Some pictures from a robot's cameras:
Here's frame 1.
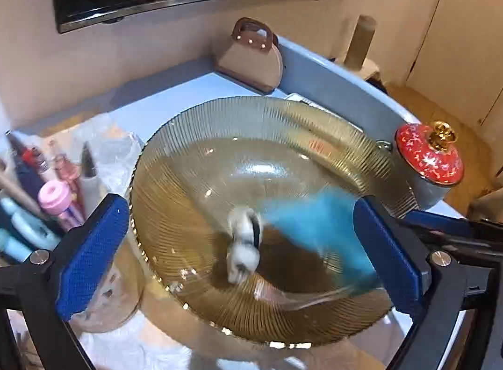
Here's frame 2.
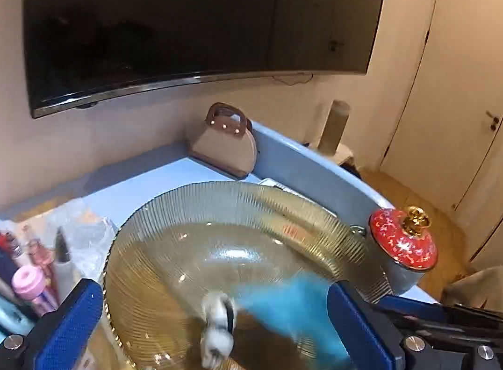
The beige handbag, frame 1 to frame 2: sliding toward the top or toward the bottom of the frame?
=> toward the bottom
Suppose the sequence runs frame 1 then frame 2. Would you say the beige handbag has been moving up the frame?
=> no
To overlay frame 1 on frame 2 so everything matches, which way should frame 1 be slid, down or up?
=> down
